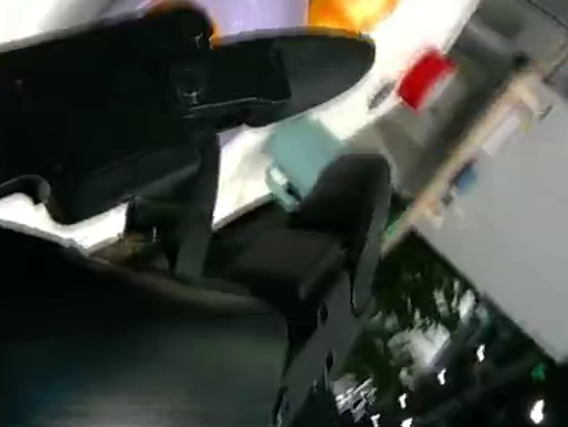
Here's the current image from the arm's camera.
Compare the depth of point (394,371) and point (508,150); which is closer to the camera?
point (508,150)

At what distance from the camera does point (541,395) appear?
5.01 meters

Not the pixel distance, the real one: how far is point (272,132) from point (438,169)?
1.91 meters

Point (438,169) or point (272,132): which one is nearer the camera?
point (272,132)

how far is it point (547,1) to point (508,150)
0.68 meters

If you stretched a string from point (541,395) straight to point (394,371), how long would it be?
1.53 meters

